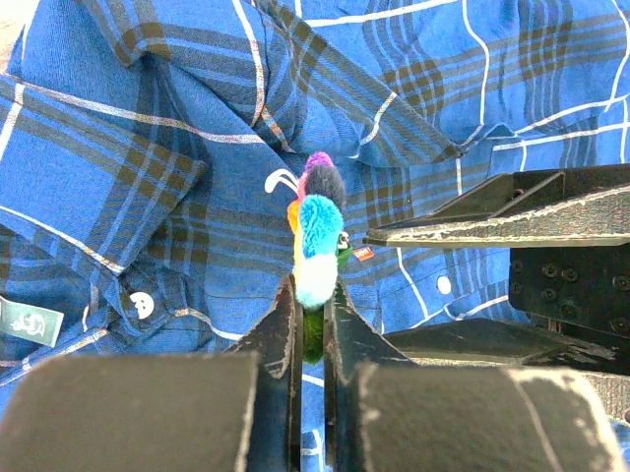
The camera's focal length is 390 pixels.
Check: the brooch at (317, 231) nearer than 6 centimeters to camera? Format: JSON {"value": false}
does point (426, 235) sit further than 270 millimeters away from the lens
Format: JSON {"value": false}
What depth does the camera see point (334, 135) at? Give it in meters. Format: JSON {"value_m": 0.20}
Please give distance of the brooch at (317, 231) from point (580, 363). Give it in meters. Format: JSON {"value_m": 0.09}
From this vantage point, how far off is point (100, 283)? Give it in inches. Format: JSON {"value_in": 7}
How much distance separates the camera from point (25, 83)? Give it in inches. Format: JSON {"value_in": 6}
